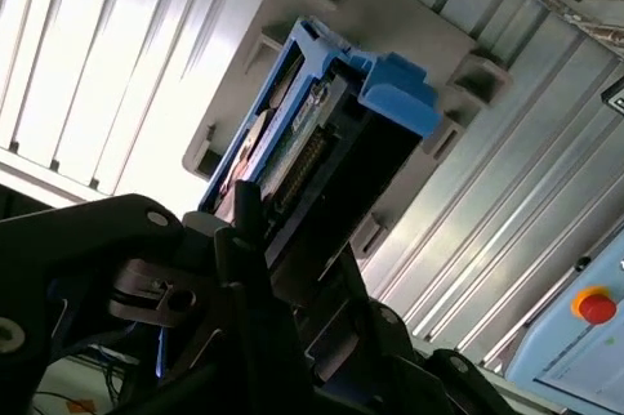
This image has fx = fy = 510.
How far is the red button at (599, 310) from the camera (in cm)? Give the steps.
True span ~ 3.0 cm
Edges: (586, 297), (609, 320)
Apparent span = sqrt((609 - 586)**2 + (320 - 297)**2) = 33 px
Distance from the camera = focal length * true span / apparent span = 510 * 3.0 / 33 = 46.4 cm
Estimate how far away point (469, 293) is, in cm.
54.6
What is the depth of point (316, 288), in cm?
14.4
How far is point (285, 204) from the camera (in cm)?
13.9
